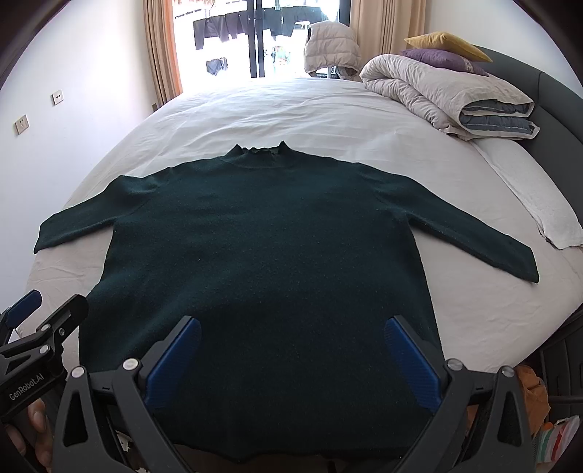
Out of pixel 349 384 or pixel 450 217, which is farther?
pixel 450 217

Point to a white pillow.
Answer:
[539, 196]

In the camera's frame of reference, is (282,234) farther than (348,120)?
No

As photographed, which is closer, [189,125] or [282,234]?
[282,234]

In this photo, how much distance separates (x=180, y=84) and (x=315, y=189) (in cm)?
243.5

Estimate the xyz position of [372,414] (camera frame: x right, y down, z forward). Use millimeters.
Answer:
(80, 162, 168)

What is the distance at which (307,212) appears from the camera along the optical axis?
325mm

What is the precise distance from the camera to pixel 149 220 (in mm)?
307

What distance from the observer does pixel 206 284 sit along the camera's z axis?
244 millimetres

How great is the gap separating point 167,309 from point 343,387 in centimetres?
20.7

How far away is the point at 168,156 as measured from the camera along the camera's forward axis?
458 mm

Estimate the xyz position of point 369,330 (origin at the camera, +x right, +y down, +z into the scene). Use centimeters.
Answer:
(8.3, 8.5, 22.0)

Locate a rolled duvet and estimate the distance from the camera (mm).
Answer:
(448, 98), 570 mm

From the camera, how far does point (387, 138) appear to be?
1.808 feet

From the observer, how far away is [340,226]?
0.309 m

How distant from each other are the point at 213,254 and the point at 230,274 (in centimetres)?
4.1

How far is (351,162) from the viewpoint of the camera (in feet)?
1.458

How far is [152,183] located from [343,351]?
436 mm

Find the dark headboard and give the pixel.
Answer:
[554,109]

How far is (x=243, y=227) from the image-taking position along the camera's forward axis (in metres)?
0.303
